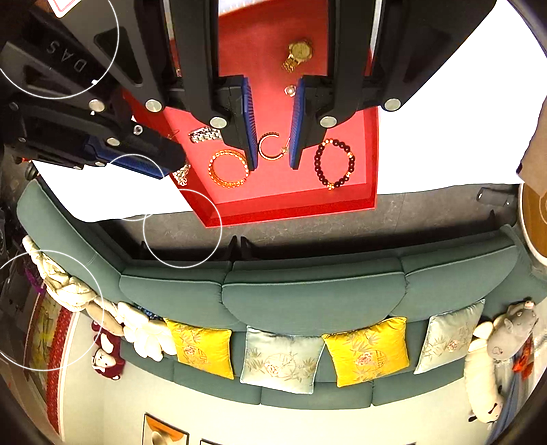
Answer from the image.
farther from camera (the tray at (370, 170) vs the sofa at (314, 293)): the sofa
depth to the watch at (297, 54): 0.150 metres
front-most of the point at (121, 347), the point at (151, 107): the point at (151, 107)
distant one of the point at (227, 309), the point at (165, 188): the point at (227, 309)
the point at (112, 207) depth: 0.367 metres
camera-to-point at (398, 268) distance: 0.645 metres
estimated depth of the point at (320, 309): 0.704 metres
